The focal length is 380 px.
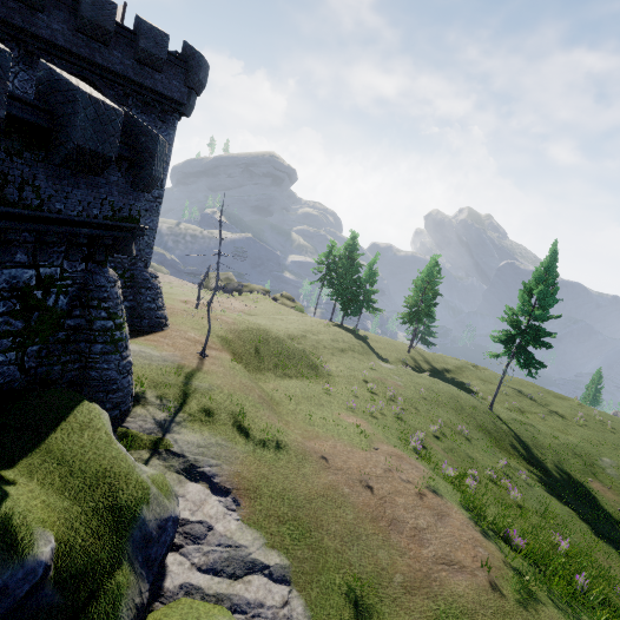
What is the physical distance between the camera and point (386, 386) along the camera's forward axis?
1173 inches

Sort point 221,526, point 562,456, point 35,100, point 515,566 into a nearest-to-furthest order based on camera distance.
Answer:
point 35,100 → point 221,526 → point 515,566 → point 562,456

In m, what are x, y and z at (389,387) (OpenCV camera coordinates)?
(6.24, 5.95, 29.75)

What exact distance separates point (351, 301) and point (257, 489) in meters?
37.9

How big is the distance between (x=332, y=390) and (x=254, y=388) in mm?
7338

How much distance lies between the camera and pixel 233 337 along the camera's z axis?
25.7 meters

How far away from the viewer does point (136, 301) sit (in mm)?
21794

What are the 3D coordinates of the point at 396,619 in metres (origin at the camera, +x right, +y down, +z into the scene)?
(2.22, 7.84, 10.04)

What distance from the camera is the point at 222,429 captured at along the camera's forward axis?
14772mm

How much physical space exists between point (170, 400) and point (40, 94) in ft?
35.8

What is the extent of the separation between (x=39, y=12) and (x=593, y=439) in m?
49.2

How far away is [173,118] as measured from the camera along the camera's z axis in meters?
20.8

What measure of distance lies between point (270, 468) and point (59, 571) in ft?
22.2

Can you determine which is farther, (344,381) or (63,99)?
(344,381)

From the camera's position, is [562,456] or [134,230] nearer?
[134,230]

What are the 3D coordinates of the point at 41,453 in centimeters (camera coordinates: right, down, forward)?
(-653, 346, 954)

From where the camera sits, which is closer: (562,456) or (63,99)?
(63,99)

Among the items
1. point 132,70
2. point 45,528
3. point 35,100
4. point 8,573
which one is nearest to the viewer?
point 8,573

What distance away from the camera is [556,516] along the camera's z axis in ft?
64.7

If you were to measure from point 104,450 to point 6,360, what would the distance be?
3667 millimetres

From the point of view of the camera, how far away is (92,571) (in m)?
8.09

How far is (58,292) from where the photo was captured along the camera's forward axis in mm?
11306

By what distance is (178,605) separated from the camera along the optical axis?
895 cm
